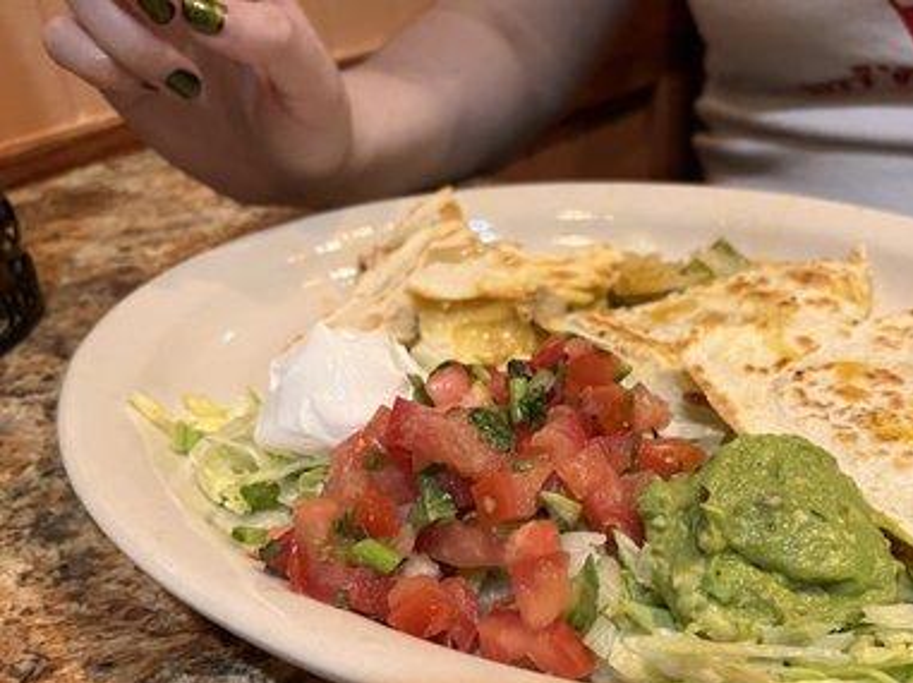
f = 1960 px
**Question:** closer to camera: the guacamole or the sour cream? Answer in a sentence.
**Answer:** Depth-wise, of the guacamole and the sour cream, the nearer is the guacamole.

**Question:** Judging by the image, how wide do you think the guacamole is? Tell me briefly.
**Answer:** The true width of the guacamole is 5.7 cm.

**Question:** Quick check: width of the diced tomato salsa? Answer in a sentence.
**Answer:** The estimated width of the diced tomato salsa is 9.6 cm.

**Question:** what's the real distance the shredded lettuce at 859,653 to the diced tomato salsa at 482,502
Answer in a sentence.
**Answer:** The Euclidean distance from the shredded lettuce at 859,653 to the diced tomato salsa at 482,502 measures 9.4 cm.

